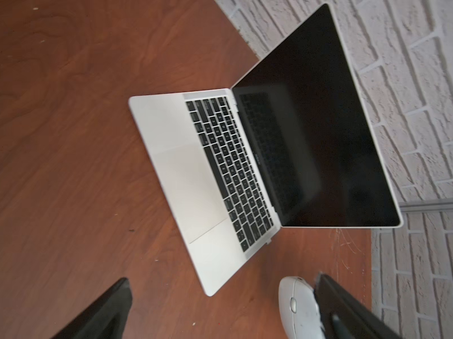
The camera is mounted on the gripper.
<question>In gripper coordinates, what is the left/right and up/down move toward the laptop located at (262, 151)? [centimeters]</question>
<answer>right 7.9, then down 5.5</answer>
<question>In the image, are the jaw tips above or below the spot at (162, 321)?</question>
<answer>above</answer>
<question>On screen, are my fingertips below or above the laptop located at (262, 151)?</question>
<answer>below</answer>
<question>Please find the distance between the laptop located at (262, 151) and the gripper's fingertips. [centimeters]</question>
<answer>33.4</answer>
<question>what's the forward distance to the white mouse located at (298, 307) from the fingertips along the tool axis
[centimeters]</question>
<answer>7.5</answer>
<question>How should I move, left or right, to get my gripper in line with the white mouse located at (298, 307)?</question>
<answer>right</answer>
